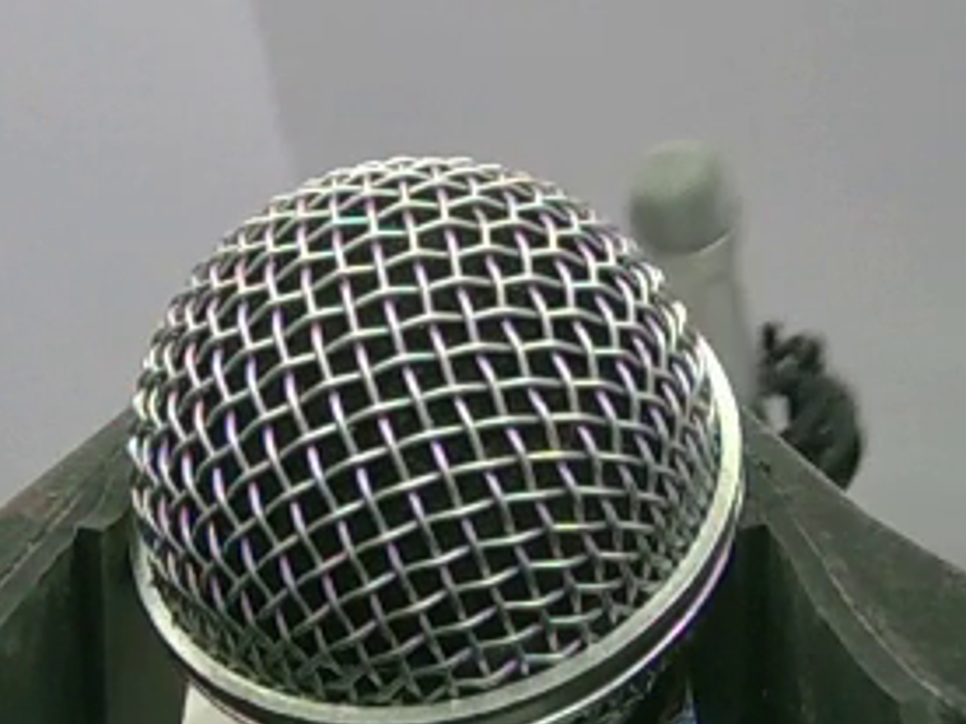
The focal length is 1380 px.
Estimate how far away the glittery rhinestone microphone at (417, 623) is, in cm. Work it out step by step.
Physical span ≈ 4.0 cm
Edges: (156, 619), (684, 628)
Span in pixels = √((684 - 156)² + (628 - 619)²) = 528 px
Distance from the camera = focal length × physical span / span in pixels = 1380 × 4.0 / 528 = 10.5 cm
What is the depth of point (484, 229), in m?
0.110
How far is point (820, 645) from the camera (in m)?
0.086
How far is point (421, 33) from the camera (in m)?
0.934
